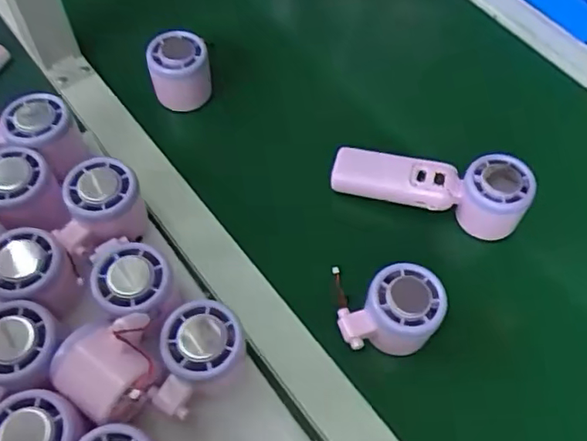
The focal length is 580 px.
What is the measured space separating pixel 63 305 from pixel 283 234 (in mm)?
314

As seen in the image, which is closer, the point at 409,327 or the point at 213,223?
the point at 409,327

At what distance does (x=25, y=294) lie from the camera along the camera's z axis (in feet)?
1.325

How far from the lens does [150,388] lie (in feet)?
1.300

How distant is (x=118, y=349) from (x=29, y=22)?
13.58 inches

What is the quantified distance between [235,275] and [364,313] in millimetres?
126

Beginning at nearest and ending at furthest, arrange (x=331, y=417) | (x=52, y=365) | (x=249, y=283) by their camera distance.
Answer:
(x=52, y=365) < (x=331, y=417) < (x=249, y=283)

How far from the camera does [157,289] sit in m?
0.403

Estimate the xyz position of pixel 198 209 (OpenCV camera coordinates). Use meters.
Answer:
(-0.084, -0.010, 0.511)

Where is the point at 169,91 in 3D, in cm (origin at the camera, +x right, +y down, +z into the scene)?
(-11.8, -12.3, 55.2)

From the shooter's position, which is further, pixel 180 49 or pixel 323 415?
pixel 180 49

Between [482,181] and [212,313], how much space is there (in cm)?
25.1

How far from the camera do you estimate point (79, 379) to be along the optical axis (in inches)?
15.08

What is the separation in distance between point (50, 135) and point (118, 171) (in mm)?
70

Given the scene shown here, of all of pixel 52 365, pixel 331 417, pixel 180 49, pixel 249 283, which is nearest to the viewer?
pixel 52 365

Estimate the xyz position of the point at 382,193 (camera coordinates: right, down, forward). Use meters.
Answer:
(0.078, -0.024, 0.509)

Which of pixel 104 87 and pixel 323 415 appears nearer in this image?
pixel 323 415

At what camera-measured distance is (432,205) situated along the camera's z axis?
496 millimetres

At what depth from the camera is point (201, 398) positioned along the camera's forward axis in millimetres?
418

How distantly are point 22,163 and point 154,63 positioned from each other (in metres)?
0.154

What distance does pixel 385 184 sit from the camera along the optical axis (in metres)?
0.503

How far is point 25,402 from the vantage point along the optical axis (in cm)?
36.3

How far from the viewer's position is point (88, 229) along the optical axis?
0.445 m
